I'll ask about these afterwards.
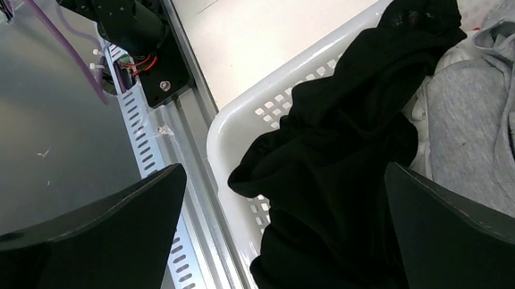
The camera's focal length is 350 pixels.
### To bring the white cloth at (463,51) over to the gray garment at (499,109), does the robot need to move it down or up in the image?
down

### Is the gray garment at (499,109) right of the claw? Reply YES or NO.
YES.

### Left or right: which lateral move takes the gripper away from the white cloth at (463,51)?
left

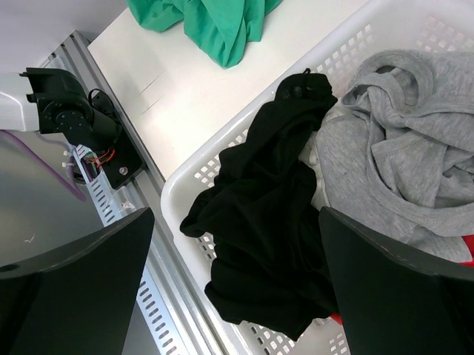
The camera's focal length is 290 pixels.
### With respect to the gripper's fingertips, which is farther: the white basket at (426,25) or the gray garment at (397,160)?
white basket

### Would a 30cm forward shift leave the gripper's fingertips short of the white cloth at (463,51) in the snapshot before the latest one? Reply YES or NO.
NO.

